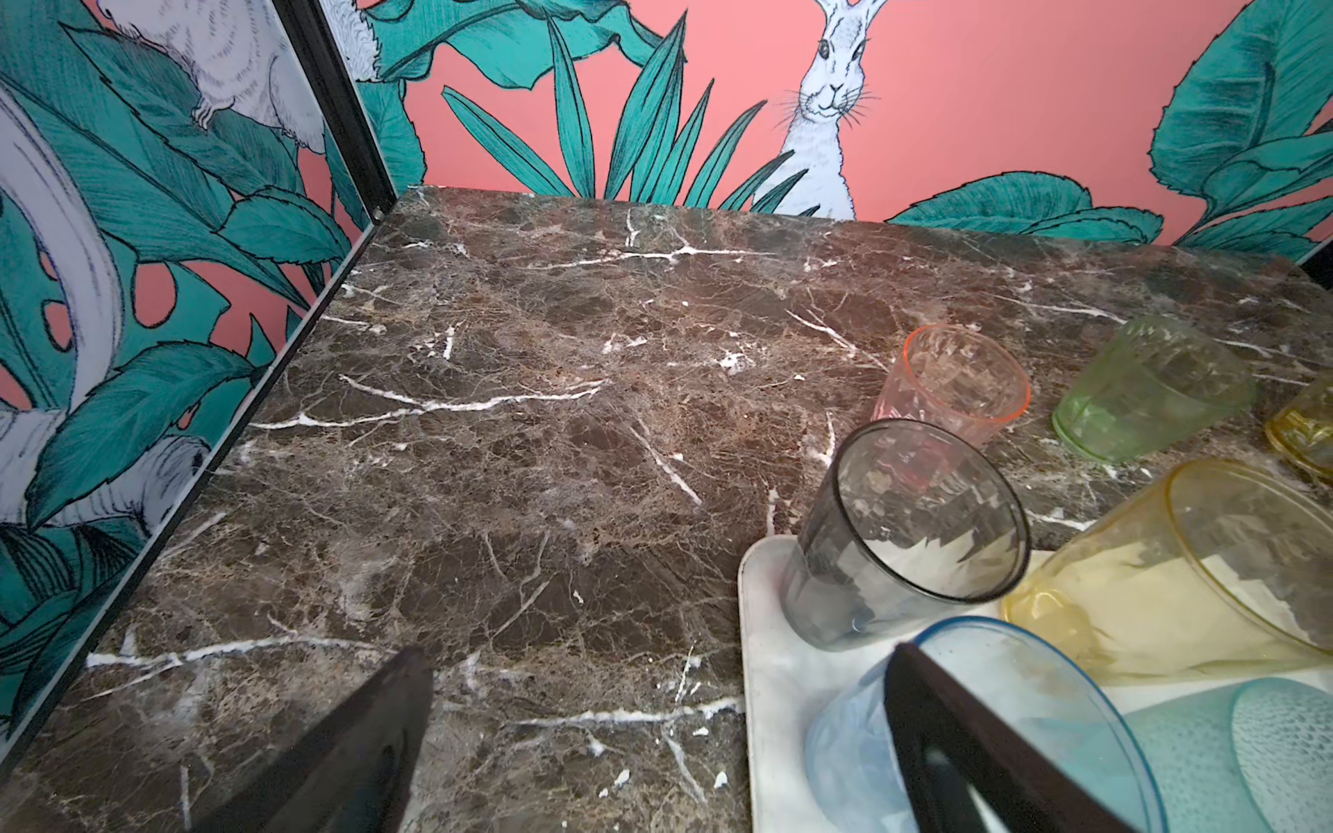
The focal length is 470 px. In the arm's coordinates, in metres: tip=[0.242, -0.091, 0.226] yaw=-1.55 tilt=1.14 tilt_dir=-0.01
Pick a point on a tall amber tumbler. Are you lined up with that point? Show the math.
Tall amber tumbler: pixel (1191, 588)
Where the gripper would land, going straight down: (620, 759)
Error right in the image ~ 0.238 m
Error up in the image ~ 0.046 m
Image right, in the arm's axes = (cos(yaw), sin(yaw)) = (cos(-1.55), sin(-1.55)) = (0.021, -1.000)
Image up, in the arm's axes = (-sin(yaw), cos(yaw)) = (1.000, 0.021)
Move = error right * image right + error up * image up = 0.238 * (0.021, -1.000) + 0.046 * (1.000, 0.021) = (0.051, -0.237) m
Goal = tip + move = (0.242, -0.091) + (0.051, -0.237) = (0.293, -0.328) m
Distance to move = sqrt(0.051**2 + (-0.237)**2) = 0.242 m
Lined up (within 0.02 m)? 0.242 >= 0.02, so no
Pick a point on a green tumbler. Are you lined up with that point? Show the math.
Green tumbler: pixel (1145, 377)
Where the gripper would land, going straight down: (620, 759)
Error right in the image ~ 0.361 m
Error up in the image ~ 0.199 m
Image right, in the arm's axes = (cos(yaw), sin(yaw)) = (cos(-1.55), sin(-1.55)) = (0.021, -1.000)
Image up, in the arm's axes = (-sin(yaw), cos(yaw)) = (1.000, 0.021)
Move = error right * image right + error up * image up = 0.361 * (0.021, -1.000) + 0.199 * (1.000, 0.021) = (0.207, -0.357) m
Goal = tip + move = (0.242, -0.091) + (0.207, -0.357) = (0.449, -0.448) m
Distance to move = sqrt(0.207**2 + (-0.357)**2) = 0.413 m
Lined up (within 0.02 m)? 0.413 >= 0.02, so no
